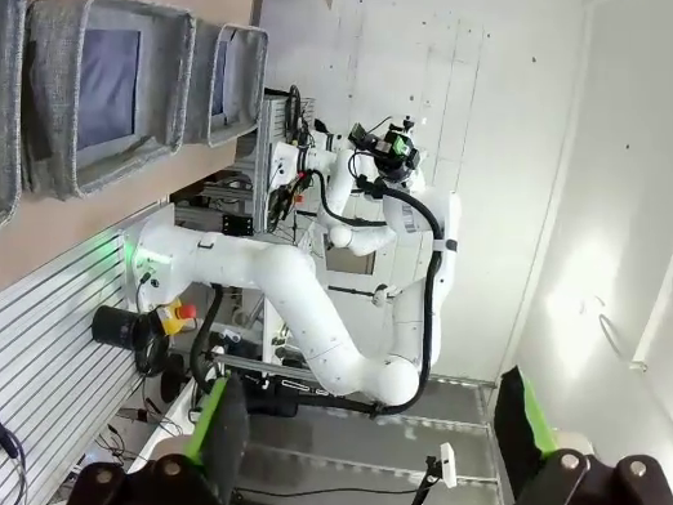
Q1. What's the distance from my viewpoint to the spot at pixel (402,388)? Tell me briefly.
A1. The spot at pixel (402,388) appears at a camera distance of 1.011 metres.

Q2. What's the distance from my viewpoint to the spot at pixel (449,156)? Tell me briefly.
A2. The spot at pixel (449,156) appears at a camera distance of 3.694 metres.

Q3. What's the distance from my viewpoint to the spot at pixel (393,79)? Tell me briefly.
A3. The spot at pixel (393,79) appears at a camera distance of 3.571 metres.

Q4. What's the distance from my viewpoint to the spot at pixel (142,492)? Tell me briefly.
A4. The spot at pixel (142,492) appears at a camera distance of 0.089 metres.

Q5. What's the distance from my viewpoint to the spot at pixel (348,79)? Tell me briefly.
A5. The spot at pixel (348,79) appears at a camera distance of 3.603 metres.

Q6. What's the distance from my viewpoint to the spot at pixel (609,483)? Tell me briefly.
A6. The spot at pixel (609,483) appears at a camera distance of 0.086 metres.

